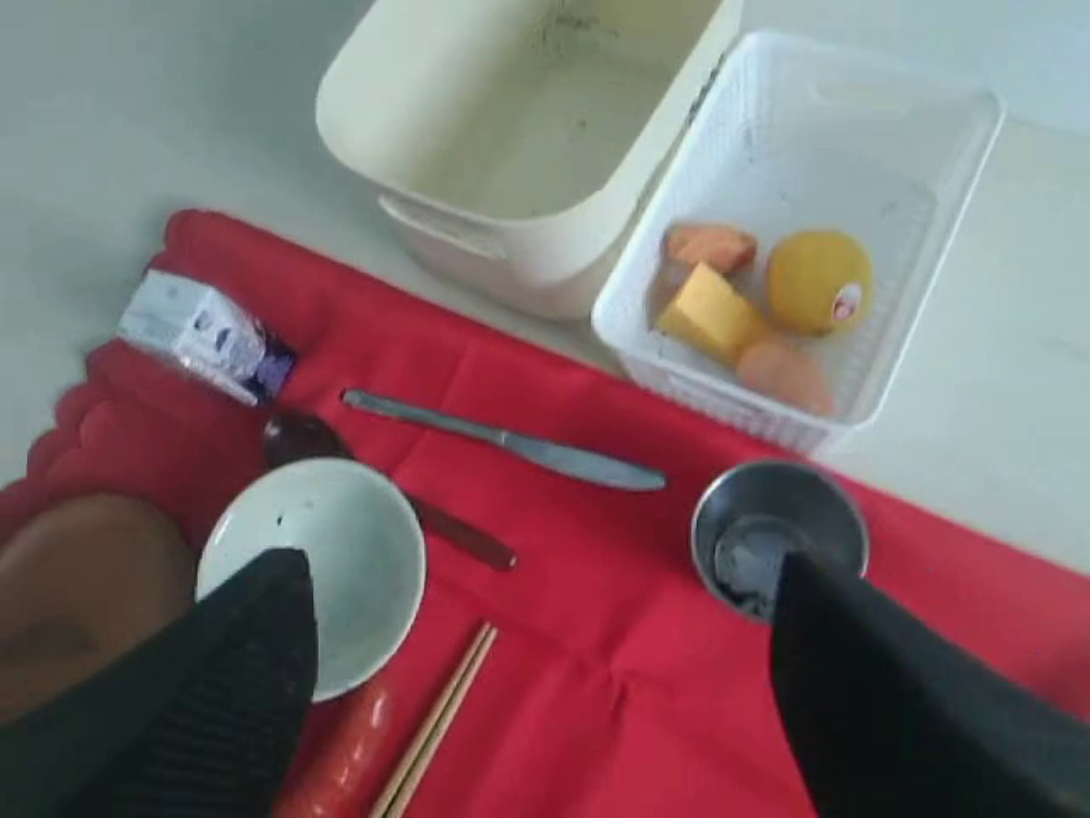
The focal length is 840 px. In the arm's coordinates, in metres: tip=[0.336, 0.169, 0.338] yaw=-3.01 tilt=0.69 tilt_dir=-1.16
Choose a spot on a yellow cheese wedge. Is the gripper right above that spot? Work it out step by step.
Yellow cheese wedge: pixel (705, 316)
Going straight down, the gripper lands at: (672, 630)
Error right in the picture ≈ 0.025 m
Error up in the picture ≈ 0.170 m
Picture right, in the arm's axes = (cos(yaw), sin(yaw)) = (cos(-3.01), sin(-3.01)) = (-0.991, -0.131)
Picture up, in the arm's axes = (-sin(yaw), cos(yaw)) = (0.131, -0.991)
Move = error right × picture right + error up × picture up = 0.025 × (-0.991, -0.131) + 0.170 × (0.131, -0.991) = (-0.003, -0.172) m
New position = tip + move = (0.336, 0.169) + (-0.003, -0.172) = (0.333, -0.003) m
Distance to move = √((-0.003)² + (-0.172)²) = 0.172 m
Lined up (within 0.02 m)? 0.172 ≥ 0.02, so no
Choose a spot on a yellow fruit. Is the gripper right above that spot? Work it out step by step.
Yellow fruit: pixel (820, 280)
Going straight down, the gripper lands at: (672, 630)
Error right in the picture ≈ 0.086 m
Error up in the picture ≈ 0.181 m
Picture right, in the arm's axes = (cos(yaw), sin(yaw)) = (cos(-3.01), sin(-3.01)) = (-0.991, -0.131)
Picture up, in the arm's axes = (-sin(yaw), cos(yaw)) = (0.131, -0.991)
Move = error right × picture right + error up × picture up = 0.086 × (-0.991, -0.131) + 0.181 × (0.131, -0.991) = (-0.062, -0.191) m
New position = tip + move = (0.336, 0.169) + (-0.062, -0.191) = (0.274, -0.022) m
Distance to move = √((-0.062)² + (-0.191)²) = 0.201 m
Lined up (within 0.02 m)? 0.201 ≥ 0.02, so no
